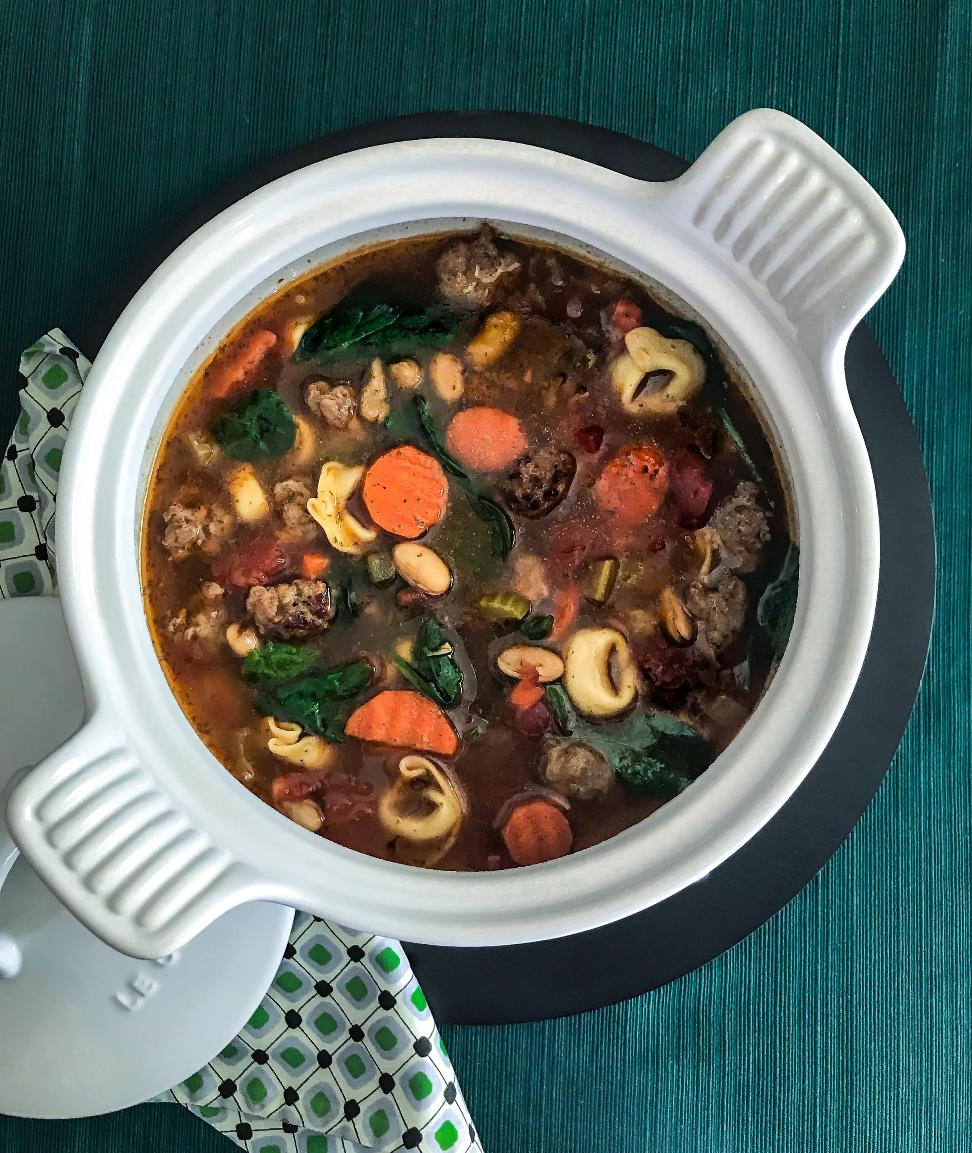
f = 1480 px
Camera distance of the browned meat piece at (740, 528) in m?
0.429
What's the depth to the white ceramic soup pot in m?
0.412
Distance from the sliced carrot at (404, 723) to the black round trivet at (835, 769) in m?
0.142
Does the sliced carrot at (404, 723) fall at a range of less than 0.2 m from the camera? Write 1 for yes and 0 for no.
0
Estimate the real-world distance between the white ceramic soup pot at (714, 269) and the ring-shaped pasta at (337, 508). Measure in m.
0.128
